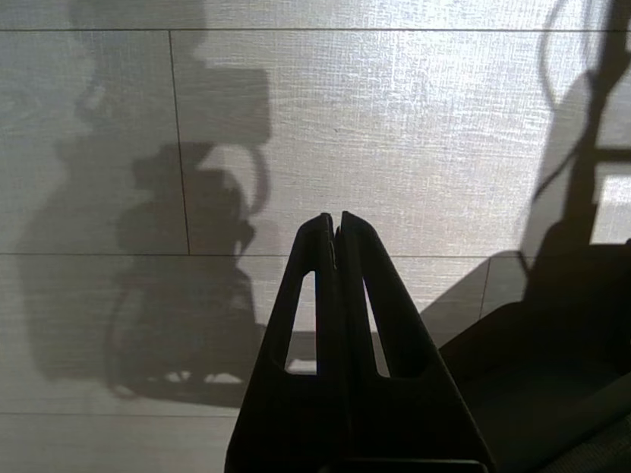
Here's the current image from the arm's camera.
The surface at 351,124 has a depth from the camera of 415 mm.
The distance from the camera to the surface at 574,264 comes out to 469 mm.
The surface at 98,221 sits 442 mm from the camera.
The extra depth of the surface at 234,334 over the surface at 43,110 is 87 mm.
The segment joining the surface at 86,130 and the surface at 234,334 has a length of 232 mm.
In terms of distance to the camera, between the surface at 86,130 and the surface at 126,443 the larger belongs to the surface at 126,443.
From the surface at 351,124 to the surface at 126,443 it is 433 mm.
